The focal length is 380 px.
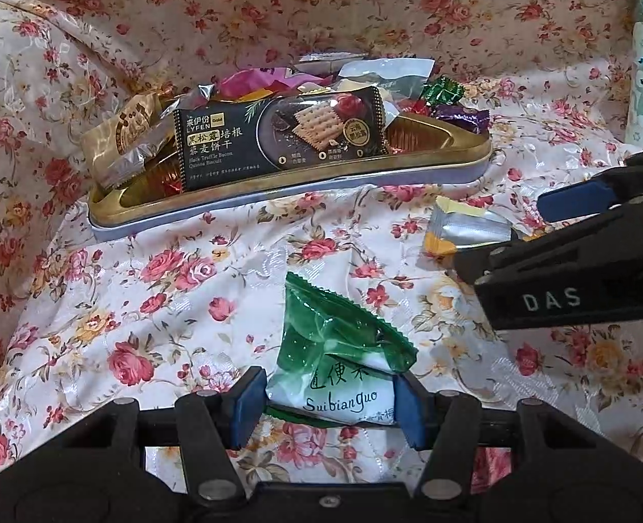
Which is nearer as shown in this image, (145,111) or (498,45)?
(145,111)

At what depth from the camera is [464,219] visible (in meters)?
0.205

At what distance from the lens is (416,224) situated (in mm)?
223

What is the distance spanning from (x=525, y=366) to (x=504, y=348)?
0.014m

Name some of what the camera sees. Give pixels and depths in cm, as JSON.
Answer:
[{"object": "floral cloth", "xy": [133, 313], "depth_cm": 20.1}, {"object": "black biscuit packet", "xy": [276, 140], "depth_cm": 22.8}, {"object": "gold tray", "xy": [454, 158], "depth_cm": 22.7}]

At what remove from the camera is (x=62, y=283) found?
229 millimetres

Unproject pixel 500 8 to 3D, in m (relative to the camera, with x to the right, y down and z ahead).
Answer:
(0.175, -0.258, 0.287)

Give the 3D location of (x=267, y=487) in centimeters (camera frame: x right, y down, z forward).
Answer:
(-1.0, 4.0, 5.9)

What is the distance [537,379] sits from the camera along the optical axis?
14.9 cm

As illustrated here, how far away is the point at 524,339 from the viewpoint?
0.540 feet

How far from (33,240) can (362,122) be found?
283 millimetres

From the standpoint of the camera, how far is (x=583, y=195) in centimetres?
16.0

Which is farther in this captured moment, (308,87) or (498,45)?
(498,45)

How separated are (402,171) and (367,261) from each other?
63mm

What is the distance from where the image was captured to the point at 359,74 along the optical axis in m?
0.296

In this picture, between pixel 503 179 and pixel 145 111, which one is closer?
pixel 503 179

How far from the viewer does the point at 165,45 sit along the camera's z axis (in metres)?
0.320

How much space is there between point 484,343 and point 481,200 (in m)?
0.103
